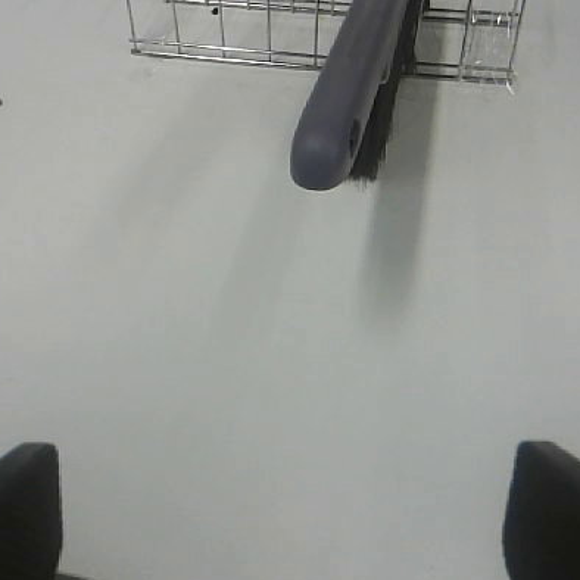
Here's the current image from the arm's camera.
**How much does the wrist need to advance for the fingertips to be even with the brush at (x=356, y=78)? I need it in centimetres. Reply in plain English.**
About 26.4 cm along the axis.

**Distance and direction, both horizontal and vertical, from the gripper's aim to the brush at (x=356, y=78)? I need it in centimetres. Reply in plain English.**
4.1 cm right and 4.7 cm up.

